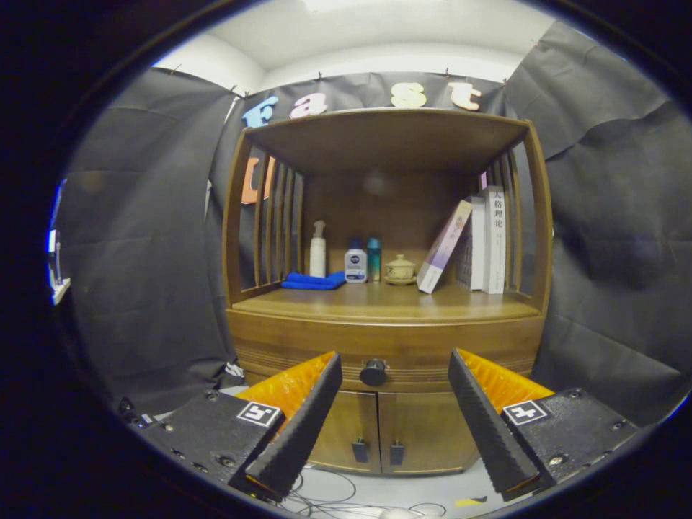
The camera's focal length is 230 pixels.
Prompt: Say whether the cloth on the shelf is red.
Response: No, the cloth on the shelf is blue.

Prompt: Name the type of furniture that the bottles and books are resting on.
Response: They are resting on the open shelf of a wooden cabinet.

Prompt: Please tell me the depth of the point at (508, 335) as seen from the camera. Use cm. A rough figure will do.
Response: Looks like 26 cm.

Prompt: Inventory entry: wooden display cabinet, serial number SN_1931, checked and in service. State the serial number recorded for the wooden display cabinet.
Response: The serial number recorded for the cabinet is SN_1931.

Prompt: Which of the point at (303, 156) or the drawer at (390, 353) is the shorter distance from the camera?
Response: The drawer at (390, 353) is closest.

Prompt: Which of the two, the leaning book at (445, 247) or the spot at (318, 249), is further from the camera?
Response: I think the spot at (318, 249).

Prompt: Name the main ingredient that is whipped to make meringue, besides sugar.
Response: Egg whites

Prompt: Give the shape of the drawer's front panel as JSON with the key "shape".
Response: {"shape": "rectangular"}

